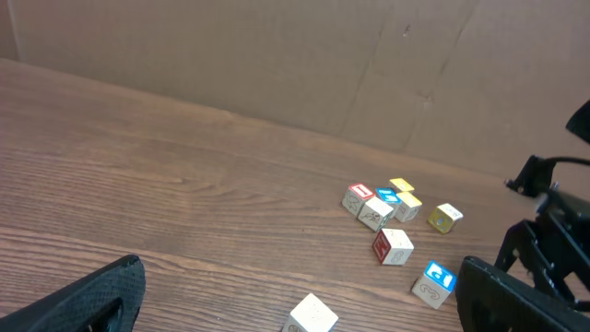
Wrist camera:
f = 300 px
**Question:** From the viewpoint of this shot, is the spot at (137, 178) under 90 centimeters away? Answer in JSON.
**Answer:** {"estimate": true}

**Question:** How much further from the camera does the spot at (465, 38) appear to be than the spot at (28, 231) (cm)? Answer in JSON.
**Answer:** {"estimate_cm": 27.9}

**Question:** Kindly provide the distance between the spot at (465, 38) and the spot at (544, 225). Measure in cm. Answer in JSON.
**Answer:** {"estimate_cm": 41.6}

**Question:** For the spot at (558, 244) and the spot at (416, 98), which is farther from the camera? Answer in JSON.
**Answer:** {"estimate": "spot at (416, 98)"}

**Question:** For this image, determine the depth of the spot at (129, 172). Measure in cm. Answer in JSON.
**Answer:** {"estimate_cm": 36.3}

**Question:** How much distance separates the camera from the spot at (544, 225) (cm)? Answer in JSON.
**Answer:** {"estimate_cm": 25.4}

